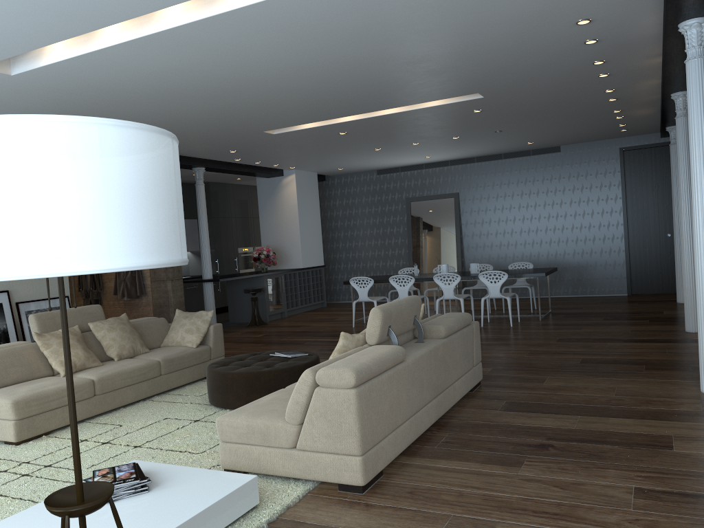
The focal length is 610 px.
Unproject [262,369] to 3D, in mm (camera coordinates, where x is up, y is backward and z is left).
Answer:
(-911, -5265, 769)

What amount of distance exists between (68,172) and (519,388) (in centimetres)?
470

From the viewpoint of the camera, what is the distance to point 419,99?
7.11 meters

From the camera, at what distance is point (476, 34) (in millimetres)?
4933

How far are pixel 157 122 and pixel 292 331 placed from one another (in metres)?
4.21

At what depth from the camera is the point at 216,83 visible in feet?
19.1

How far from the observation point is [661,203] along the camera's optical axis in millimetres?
11386

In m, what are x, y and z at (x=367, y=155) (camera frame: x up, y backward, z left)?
(2.03, -11.45, -0.29)

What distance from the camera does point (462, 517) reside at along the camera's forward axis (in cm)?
300

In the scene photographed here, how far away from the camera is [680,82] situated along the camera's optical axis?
6.79 metres

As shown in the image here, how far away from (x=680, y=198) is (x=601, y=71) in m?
2.06

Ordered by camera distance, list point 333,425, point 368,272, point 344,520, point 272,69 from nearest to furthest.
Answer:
point 344,520 → point 333,425 → point 272,69 → point 368,272

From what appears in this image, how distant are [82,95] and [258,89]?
5.54 feet

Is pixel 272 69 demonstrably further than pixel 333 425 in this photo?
Yes

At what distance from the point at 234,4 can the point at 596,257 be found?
9706mm

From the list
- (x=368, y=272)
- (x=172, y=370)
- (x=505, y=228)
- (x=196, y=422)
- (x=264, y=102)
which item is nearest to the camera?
(x=196, y=422)

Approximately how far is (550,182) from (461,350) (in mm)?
8092

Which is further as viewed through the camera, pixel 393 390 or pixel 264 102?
pixel 264 102

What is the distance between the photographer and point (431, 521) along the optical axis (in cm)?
298

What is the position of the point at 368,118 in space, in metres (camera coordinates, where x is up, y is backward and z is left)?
(1.91, -8.00, -0.21)

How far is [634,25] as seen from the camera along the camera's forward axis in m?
5.02

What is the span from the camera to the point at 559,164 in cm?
1207

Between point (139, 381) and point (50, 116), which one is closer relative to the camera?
point (50, 116)
